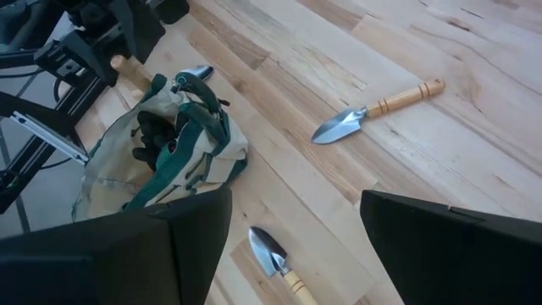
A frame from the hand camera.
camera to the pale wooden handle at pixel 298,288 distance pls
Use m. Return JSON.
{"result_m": 0.335}
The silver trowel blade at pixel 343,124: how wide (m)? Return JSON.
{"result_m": 0.031}
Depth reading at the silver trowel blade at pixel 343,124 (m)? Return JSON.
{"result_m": 0.370}
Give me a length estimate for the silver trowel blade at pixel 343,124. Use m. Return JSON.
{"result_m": 0.081}
